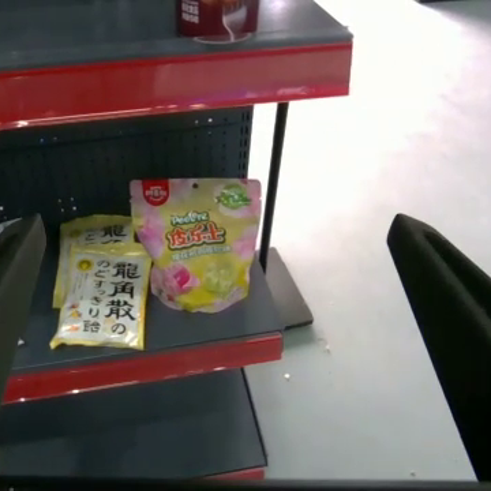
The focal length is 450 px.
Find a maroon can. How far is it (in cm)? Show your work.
Position in the image: (216, 21)
Edges: (177, 21), (257, 21)
Size in pixels = 257 - 177 = 80 px
Real size ~ 6.1 cm
Depth = focal length * real size / size in pixels = 450 * 6.1 / 80 = 34.3 cm
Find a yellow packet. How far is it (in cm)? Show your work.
Position in the image: (109, 268)
Edges: (67, 293), (144, 300)
Size in pixels = sqrt((144 - 67)**2 + (300 - 293)**2) = 77 px
Real size ~ 11.8 cm
Depth = focal length * real size / size in pixels = 450 * 11.8 / 77 = 69.0 cm
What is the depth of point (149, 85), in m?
0.338
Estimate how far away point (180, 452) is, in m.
0.955
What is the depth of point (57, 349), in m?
0.646
